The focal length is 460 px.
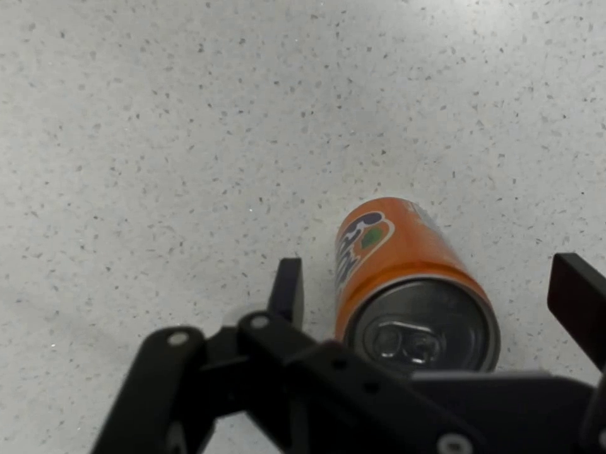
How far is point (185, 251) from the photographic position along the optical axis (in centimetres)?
25.6

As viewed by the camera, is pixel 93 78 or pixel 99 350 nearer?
pixel 93 78

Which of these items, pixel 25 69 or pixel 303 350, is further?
pixel 25 69

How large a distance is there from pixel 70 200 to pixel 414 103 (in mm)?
185

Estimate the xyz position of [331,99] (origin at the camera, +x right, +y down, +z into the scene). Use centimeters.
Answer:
(1.4, -6.4, 23.2)

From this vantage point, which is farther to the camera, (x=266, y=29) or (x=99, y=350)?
(x=99, y=350)

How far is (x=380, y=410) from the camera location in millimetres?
79

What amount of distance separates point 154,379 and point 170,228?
0.539 ft

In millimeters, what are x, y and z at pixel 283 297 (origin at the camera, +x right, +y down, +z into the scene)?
(-5, 20, 130)

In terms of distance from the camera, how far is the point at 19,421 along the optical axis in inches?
11.34

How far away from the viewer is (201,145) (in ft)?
0.79

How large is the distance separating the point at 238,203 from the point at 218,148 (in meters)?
0.03

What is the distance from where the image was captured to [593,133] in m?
0.23

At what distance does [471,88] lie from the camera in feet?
0.75

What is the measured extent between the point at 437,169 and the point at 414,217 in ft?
0.14

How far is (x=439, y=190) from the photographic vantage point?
0.24m

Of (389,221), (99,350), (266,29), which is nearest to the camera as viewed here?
(389,221)

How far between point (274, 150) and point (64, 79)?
10.7 cm

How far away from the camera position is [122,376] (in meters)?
0.28

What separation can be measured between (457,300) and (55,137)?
0.21m

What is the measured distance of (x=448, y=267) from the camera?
0.16m

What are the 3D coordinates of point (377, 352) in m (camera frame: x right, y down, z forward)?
(0.026, 0.044, 0.161)

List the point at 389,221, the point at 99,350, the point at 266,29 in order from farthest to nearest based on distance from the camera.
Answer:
the point at 99,350
the point at 266,29
the point at 389,221
